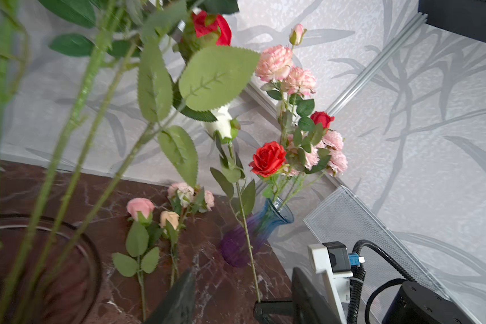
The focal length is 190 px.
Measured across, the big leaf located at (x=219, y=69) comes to 5 centimetres.
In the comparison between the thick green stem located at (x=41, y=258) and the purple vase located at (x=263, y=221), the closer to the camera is the thick green stem.
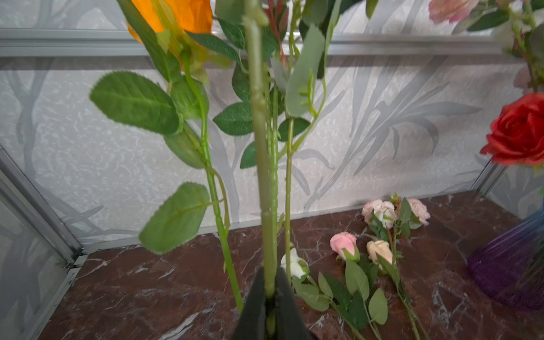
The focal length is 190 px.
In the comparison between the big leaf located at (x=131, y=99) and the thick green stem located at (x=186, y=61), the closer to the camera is the big leaf.
